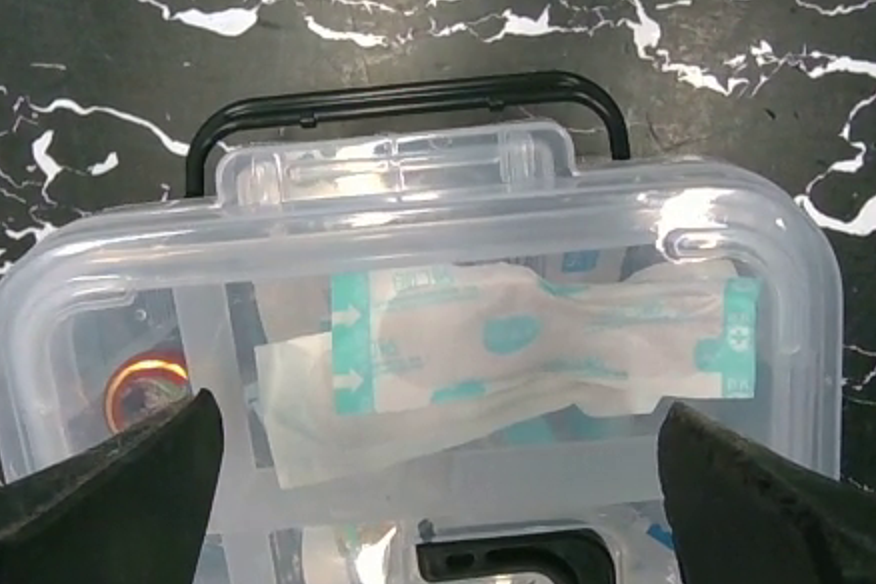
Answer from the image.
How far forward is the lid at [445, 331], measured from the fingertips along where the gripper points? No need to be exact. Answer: 2 centimetres
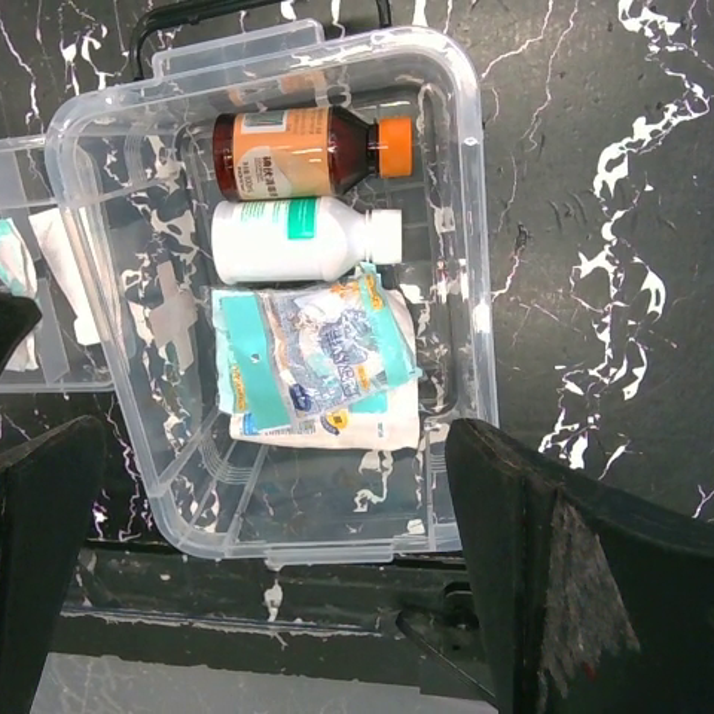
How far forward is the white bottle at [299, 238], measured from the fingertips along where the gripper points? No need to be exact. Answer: 16 centimetres
